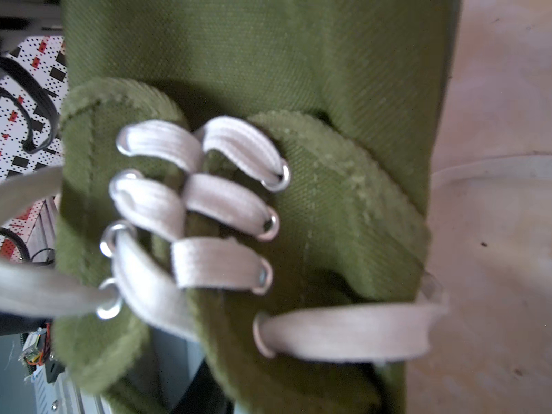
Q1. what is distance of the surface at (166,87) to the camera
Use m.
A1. 0.060 meters.

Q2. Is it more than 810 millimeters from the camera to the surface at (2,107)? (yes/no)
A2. No.

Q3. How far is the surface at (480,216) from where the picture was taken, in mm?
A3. 110 millimeters.

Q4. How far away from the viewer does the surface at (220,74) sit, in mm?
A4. 58 millimeters.

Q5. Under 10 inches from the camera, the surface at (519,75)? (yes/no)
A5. Yes.

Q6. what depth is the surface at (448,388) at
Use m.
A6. 0.102 meters.

